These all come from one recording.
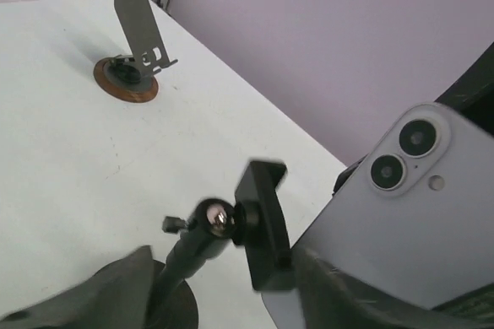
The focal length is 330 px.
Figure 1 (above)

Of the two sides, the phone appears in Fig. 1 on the right.
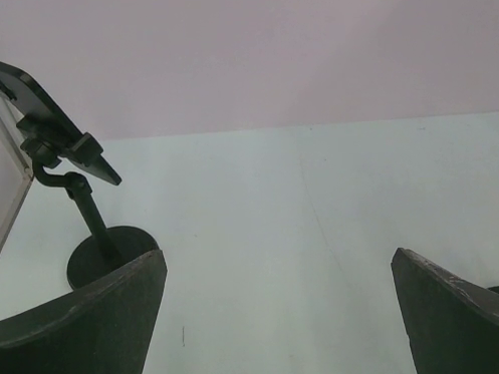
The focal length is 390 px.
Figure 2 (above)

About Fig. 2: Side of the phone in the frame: left.
